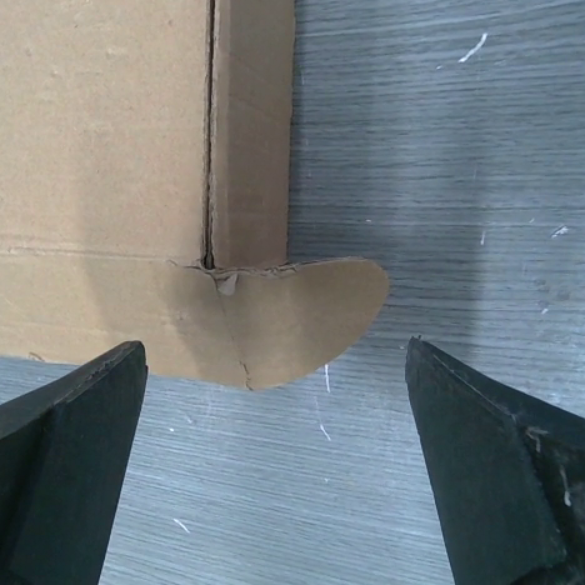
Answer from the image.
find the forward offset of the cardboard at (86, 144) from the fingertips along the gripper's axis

The forward offset of the cardboard at (86, 144) from the gripper's fingertips along the gripper's axis is 2.1 inches.

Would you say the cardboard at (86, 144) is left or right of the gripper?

Relative to the gripper, the cardboard at (86, 144) is on the left.

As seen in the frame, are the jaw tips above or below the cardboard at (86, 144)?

In the frame, the jaw tips are below the cardboard at (86, 144).

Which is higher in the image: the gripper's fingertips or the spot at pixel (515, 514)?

The gripper's fingertips are higher in the image.

